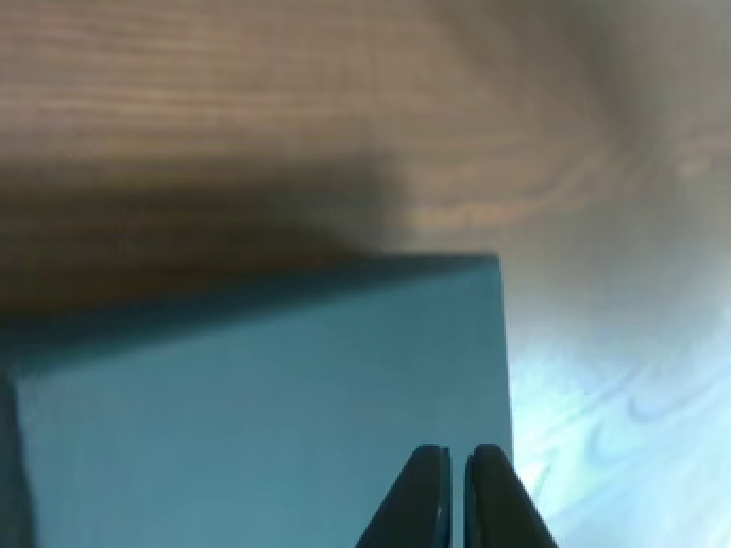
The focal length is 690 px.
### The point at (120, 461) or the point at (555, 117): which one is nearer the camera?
The nearer one is the point at (120, 461).

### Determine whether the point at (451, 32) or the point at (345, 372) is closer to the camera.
It's the point at (345, 372).

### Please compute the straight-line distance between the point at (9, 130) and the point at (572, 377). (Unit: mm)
They're about 415 mm apart.

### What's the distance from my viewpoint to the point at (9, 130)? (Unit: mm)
Its depth is about 256 mm.

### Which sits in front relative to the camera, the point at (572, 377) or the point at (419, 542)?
I'd say the point at (419, 542).

